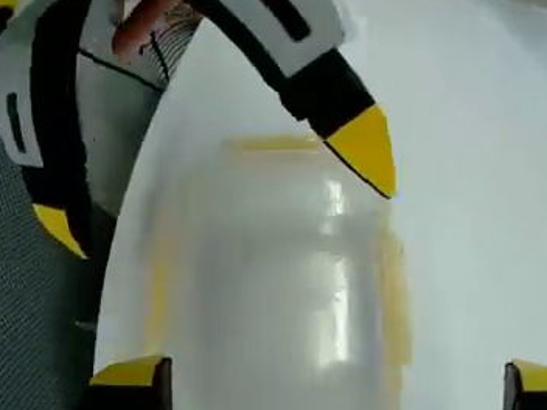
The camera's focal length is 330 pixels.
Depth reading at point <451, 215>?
22.5cm
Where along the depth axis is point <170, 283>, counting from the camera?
23.0cm
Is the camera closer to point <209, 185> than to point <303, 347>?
No
